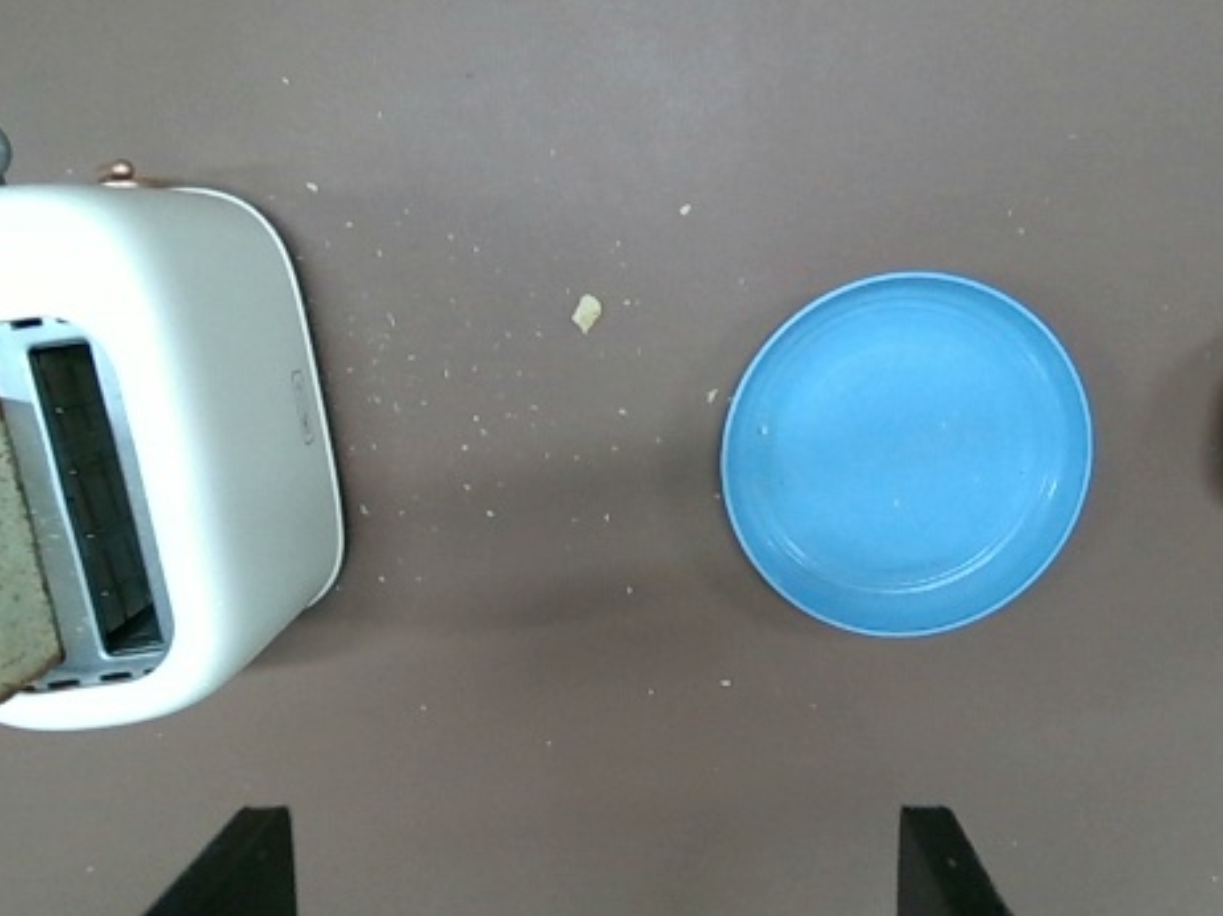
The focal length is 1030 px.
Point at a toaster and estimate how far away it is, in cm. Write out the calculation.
Pixel: (131, 321)
Edge pixels: (38, 187), (169, 711)
Size in the image = √((169 − 38)² + (711 − 187)²) = 540 px
Real size ≈ 21.4 cm
Distance = focal length × real size ÷ size in the image = 1030 × 21.4 ÷ 540 = 40.8 cm
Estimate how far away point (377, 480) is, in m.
0.569
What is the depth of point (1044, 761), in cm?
60.5
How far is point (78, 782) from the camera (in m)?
0.601
